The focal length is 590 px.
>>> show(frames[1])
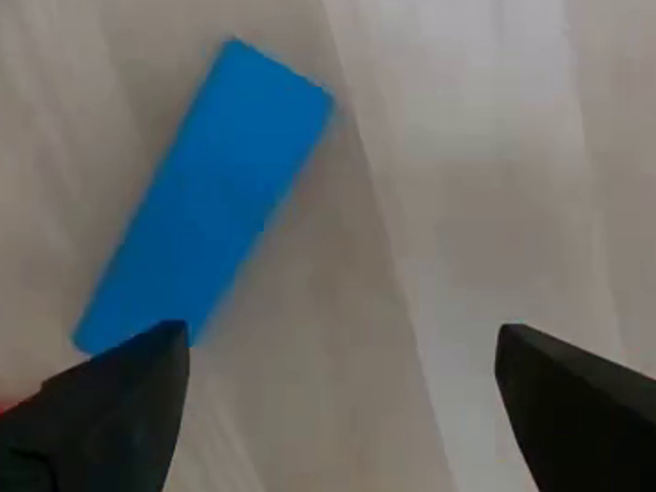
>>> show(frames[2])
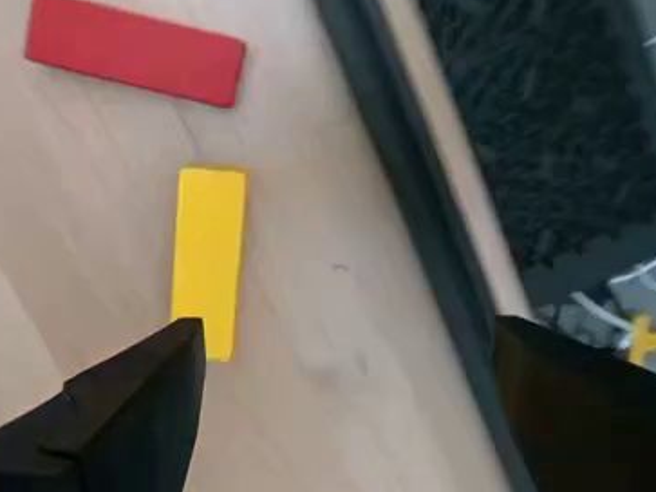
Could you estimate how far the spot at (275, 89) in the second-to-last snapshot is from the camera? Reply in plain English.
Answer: The distance between the lens and the spot at (275, 89) in the second-to-last snapshot is 4.5 inches.
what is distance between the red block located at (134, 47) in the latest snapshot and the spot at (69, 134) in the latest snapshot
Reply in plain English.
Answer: The distance from the red block located at (134, 47) in the latest snapshot to the spot at (69, 134) in the latest snapshot is 1.8 inches.
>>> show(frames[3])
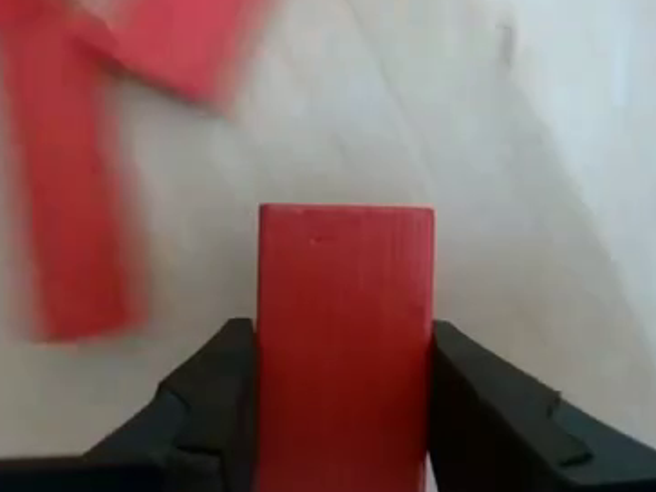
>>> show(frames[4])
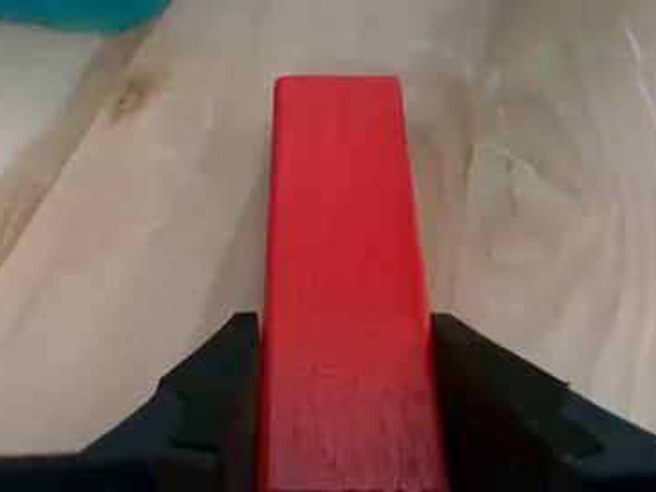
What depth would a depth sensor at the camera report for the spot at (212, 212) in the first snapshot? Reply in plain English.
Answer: As far as I can tell, the spot at (212, 212) in the first snapshot is 4.8 inches from the camera.
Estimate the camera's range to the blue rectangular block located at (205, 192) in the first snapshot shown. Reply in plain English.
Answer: The distance from the camera to the blue rectangular block located at (205, 192) in the first snapshot shown is 4.7 inches.
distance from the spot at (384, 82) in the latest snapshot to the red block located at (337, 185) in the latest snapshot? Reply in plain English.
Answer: The distance separating the spot at (384, 82) in the latest snapshot and the red block located at (337, 185) in the latest snapshot is roughly 1.2 inches.
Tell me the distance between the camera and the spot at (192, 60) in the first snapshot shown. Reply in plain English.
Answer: The spot at (192, 60) in the first snapshot shown lies at roughly 4.9 inches from the camera.
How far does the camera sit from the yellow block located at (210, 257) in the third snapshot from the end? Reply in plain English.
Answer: The depth of the yellow block located at (210, 257) in the third snapshot from the end is 8.9 inches.
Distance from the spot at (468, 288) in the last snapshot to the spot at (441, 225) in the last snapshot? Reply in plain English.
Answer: The vector from the spot at (441, 225) in the last snapshot to the spot at (468, 288) in the last snapshot has a length of 0.6 inches.
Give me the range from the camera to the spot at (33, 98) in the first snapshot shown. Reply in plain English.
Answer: The distance between the camera and the spot at (33, 98) in the first snapshot shown comes out to 5.0 inches.
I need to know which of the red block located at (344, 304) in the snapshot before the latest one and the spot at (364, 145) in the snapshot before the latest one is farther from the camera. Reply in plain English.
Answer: For the red block located at (344, 304) in the snapshot before the latest one versus the spot at (364, 145) in the snapshot before the latest one, the deeper object is the spot at (364, 145) in the snapshot before the latest one.
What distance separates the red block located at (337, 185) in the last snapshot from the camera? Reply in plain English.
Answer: The depth of the red block located at (337, 185) in the last snapshot is 4.3 inches.
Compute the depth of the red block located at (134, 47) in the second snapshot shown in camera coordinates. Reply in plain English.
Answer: Seen from the camera, the red block located at (134, 47) in the second snapshot shown lies at a depth of 8.2 inches.
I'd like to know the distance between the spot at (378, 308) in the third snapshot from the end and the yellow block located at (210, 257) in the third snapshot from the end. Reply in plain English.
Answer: distance from the spot at (378, 308) in the third snapshot from the end to the yellow block located at (210, 257) in the third snapshot from the end is roughly 2.9 inches
